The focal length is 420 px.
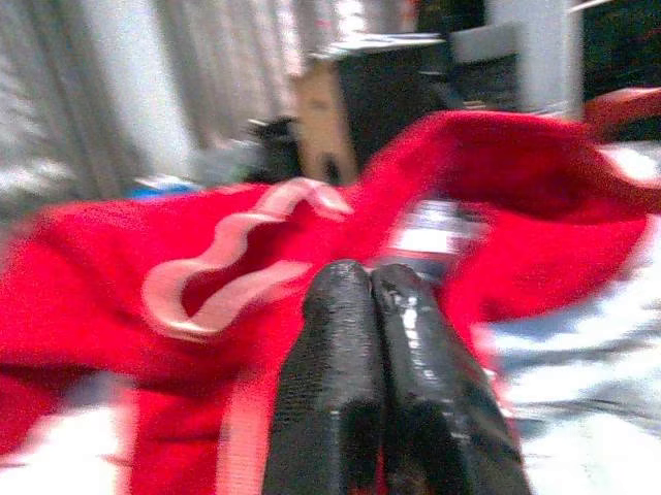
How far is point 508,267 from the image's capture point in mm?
190

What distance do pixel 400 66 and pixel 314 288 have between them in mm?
918

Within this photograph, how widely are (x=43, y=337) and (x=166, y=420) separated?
0.082 metres

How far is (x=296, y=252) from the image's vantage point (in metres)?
0.193

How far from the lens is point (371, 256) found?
0.183 metres

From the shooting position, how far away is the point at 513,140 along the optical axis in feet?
0.752

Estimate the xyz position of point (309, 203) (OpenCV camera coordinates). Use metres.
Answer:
(-0.013, -0.024, 0.219)

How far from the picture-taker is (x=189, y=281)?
0.525ft

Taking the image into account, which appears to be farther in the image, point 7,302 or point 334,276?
point 7,302

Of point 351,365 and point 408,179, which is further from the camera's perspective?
point 408,179

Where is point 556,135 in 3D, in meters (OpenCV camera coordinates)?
(0.116, -0.060, 0.218)

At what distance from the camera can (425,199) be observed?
22.7 cm

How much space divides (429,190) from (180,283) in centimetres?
13.9

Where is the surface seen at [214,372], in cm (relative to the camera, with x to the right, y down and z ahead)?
(-4.4, 4.6, 15.6)

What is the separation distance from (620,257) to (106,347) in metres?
0.244

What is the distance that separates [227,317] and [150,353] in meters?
0.031

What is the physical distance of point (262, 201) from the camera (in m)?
0.219

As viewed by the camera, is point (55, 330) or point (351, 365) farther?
point (55, 330)

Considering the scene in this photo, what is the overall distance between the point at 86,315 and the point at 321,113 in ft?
2.680

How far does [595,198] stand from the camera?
217 mm

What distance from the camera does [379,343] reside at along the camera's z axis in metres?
0.069
